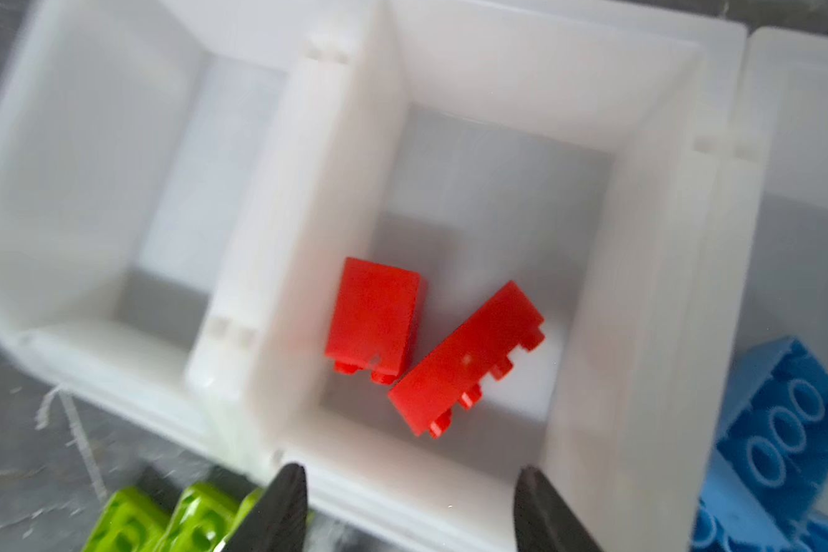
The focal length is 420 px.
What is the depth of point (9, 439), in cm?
22.0
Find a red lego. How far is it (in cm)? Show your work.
Location: (439, 383)
Edge pixels: (406, 421), (532, 305)
Size in pixels = sqrt((532 - 406)**2 + (421 - 305)**2) = 171 px
Real size ~ 6.3 cm
Distance = focal length * real size / size in pixels = 420 * 6.3 / 171 = 15.5 cm
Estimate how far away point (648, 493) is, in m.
0.103
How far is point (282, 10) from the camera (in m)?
0.171
